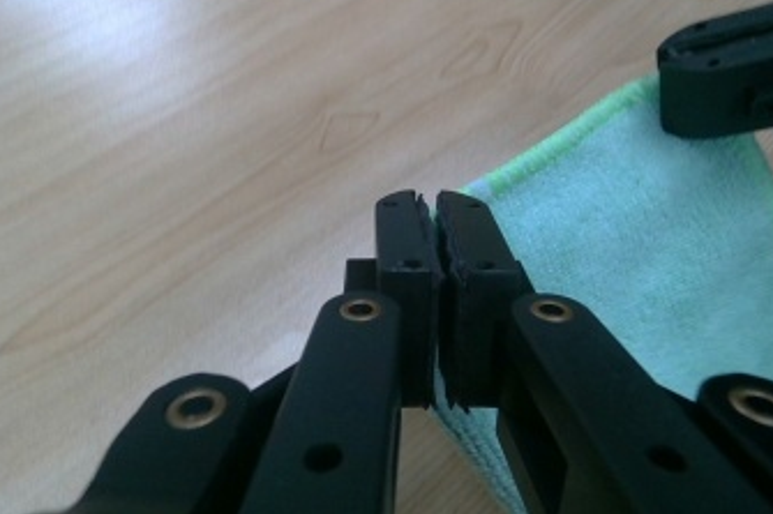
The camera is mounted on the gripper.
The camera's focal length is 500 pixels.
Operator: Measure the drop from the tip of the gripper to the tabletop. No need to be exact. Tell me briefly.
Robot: The tips are 64 mm up.
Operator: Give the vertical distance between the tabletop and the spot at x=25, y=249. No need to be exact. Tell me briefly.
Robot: It's 0 mm up.
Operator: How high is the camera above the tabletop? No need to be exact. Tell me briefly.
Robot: It's 162 mm up.
